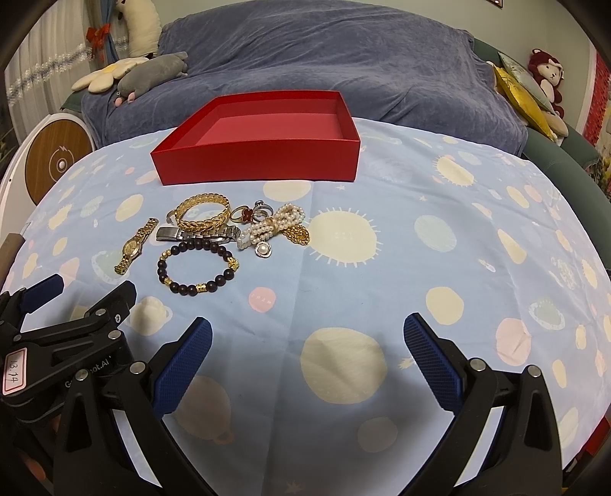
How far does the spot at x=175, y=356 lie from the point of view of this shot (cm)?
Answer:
7.2
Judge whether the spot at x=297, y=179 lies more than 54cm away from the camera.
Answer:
no
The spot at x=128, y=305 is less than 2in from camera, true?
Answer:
no
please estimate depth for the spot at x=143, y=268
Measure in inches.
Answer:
6.8
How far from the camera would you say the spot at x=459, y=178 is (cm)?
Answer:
26.8
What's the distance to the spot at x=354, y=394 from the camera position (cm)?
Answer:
11.7
